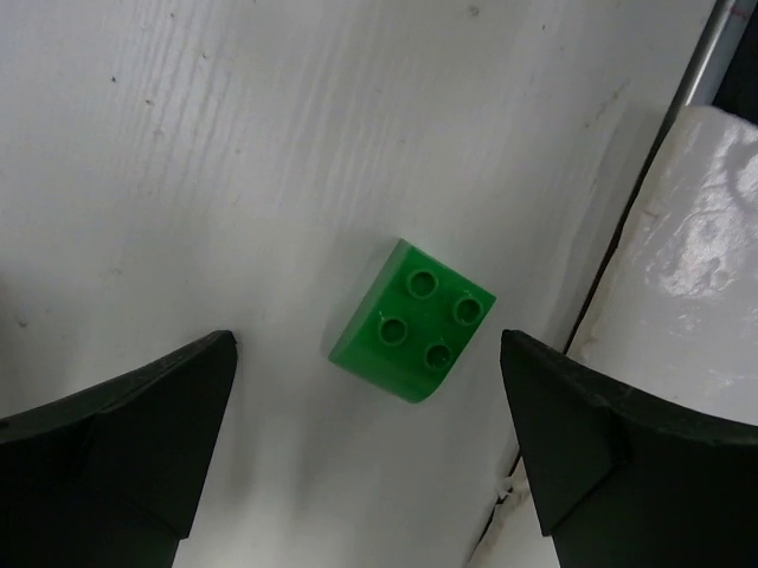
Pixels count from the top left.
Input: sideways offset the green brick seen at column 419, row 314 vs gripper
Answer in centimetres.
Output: right by 1.7 centimetres
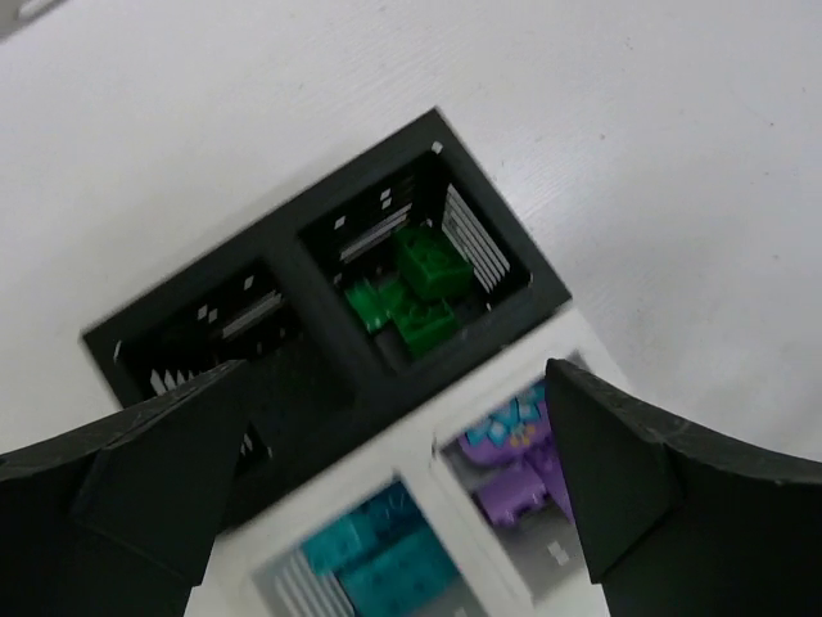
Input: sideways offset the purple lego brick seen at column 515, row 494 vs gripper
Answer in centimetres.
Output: right by 5.6 centimetres
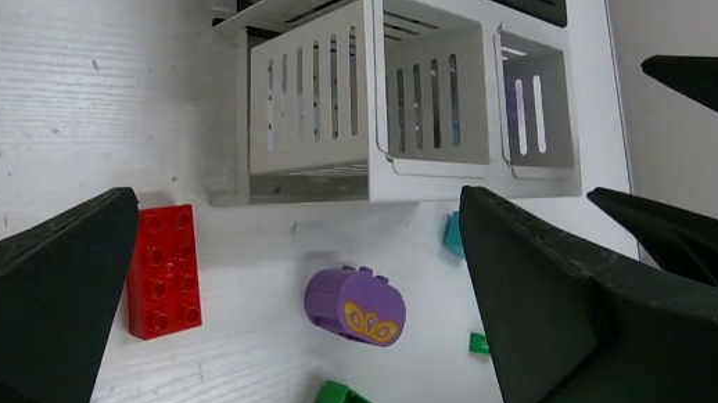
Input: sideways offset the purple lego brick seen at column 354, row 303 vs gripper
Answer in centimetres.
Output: right by 2.9 centimetres
